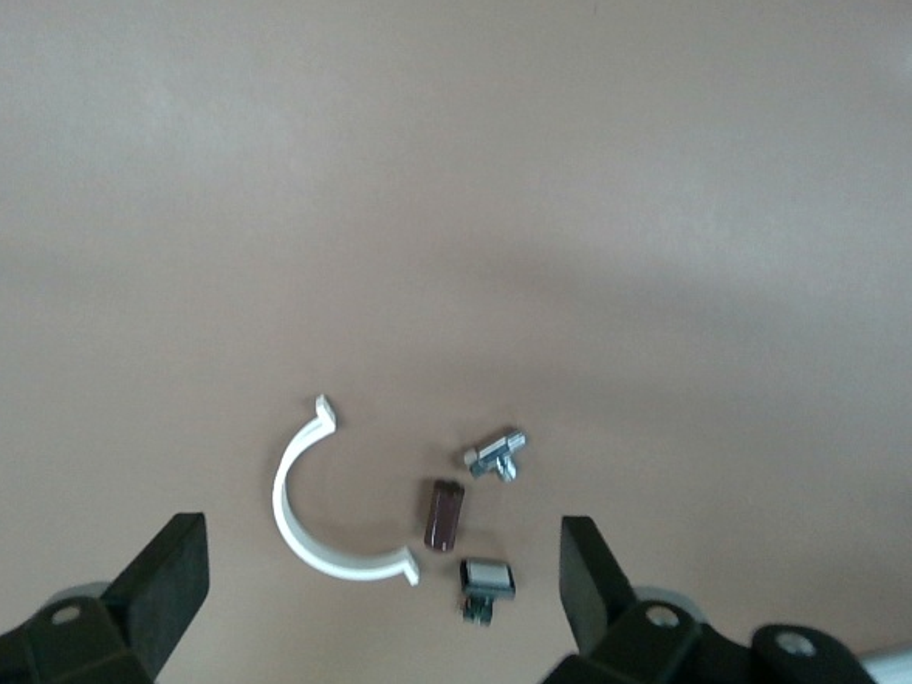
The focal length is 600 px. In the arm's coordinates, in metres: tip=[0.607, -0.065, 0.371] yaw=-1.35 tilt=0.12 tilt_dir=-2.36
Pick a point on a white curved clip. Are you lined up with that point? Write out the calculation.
White curved clip: pixel (339, 564)
Spot straight below the gripper: (382, 314)
Error right in the image ≈ -0.048 m
Error up in the image ≈ -0.238 m
Image right, in the arm's axes = (cos(yaw), sin(yaw)) = (cos(-1.35), sin(-1.35)) = (0.219, -0.976)
Image up, in the arm's axes = (-sin(yaw), cos(yaw)) = (0.976, 0.219)
Move = error right × image right + error up × image up = -0.048 × (0.219, -0.976) + (-0.238) × (0.976, 0.219) = (-0.243, -0.005) m
Target = tip + move = (0.607, -0.065) + (-0.243, -0.005) = (0.364, -0.070) m
Distance to move = √((-0.243)² + (-0.005)²) = 0.243 m
Lined up (within 0.02 m)? 0.243 ≥ 0.02, so no
